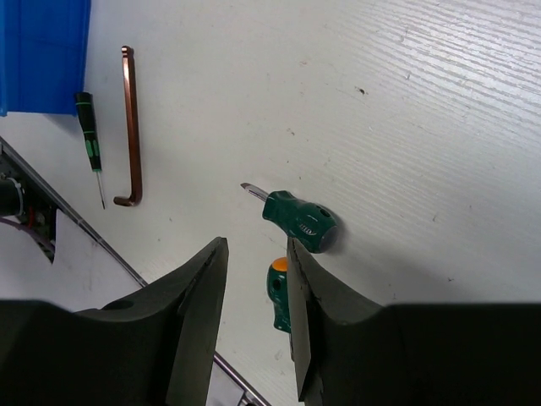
> Nudge the thin green-handled screwdriver at (83,99) a little leftward in the picture: are the stubby screwdriver at (303,220) and the thin green-handled screwdriver at (83,99) then further apart or closer together?
[1] further apart [2] closer together
1
> When the thin green-handled screwdriver at (83,99) is pulled away from the stubby screwdriver at (303,220), which side of the thin green-handled screwdriver at (83,99) goes last, left or right?
[1] right [2] left
1
> Which direction should the thin green-handled screwdriver at (83,99) be pushed, toward the camera or away from the camera, so it ends up the same distance from the lens as the stubby screwdriver at (303,220)?
[1] toward the camera [2] away from the camera
1
> If the camera may only move in a straight line, which of the thin green-handled screwdriver at (83,99) or the stubby screwdriver at (303,220) is the shorter trip to bump?
[1] the stubby screwdriver [2] the thin green-handled screwdriver
1
